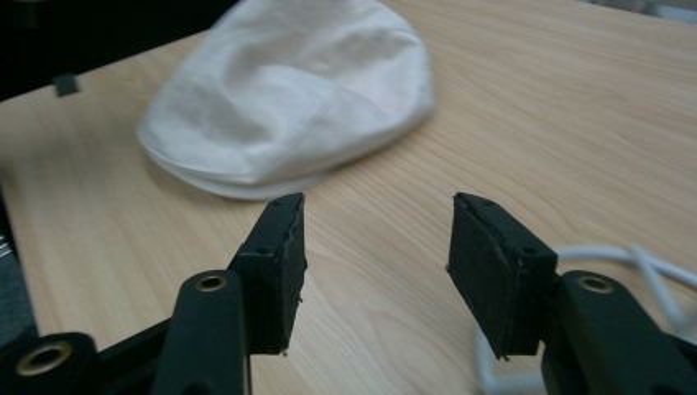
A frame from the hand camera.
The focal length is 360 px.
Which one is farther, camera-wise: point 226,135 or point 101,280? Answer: point 226,135
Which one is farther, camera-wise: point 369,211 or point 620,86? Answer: point 620,86
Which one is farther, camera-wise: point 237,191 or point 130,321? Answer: point 237,191
